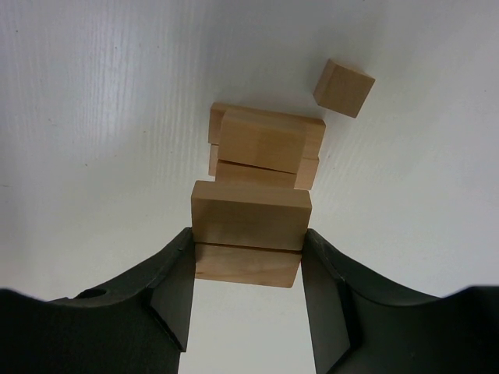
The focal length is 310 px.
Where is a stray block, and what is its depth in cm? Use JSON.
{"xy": [260, 266], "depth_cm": 14.7}
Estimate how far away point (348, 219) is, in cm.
24.9
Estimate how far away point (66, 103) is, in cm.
20.8
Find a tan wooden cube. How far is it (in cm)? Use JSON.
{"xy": [231, 173], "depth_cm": 18.9}
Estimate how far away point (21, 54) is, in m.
0.192
